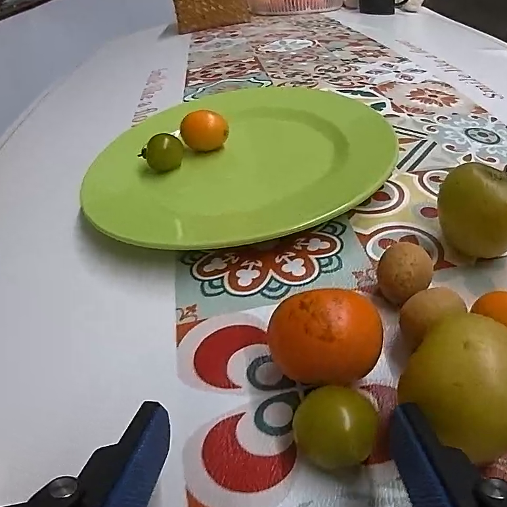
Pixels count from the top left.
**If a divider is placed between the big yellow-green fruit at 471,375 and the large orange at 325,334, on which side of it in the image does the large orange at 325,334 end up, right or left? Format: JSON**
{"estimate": "left"}

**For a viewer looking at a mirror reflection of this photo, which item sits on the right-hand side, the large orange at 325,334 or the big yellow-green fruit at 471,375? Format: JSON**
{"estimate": "the large orange"}

